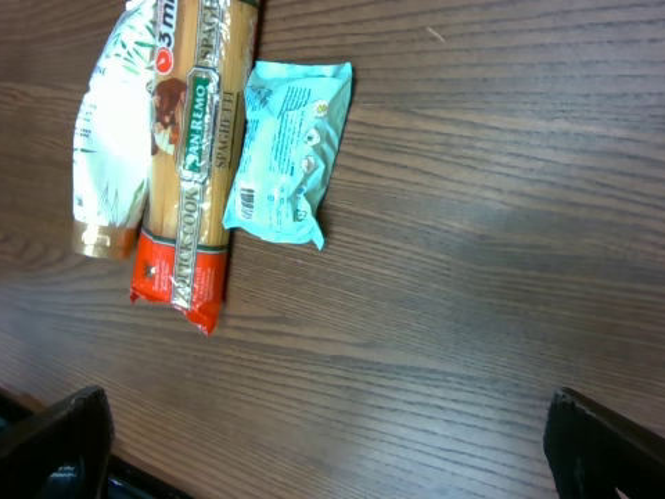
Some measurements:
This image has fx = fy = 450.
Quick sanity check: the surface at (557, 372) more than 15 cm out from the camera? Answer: Yep
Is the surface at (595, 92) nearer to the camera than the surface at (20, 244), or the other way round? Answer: The surface at (595, 92)
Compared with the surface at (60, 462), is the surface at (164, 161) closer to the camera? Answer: Nope
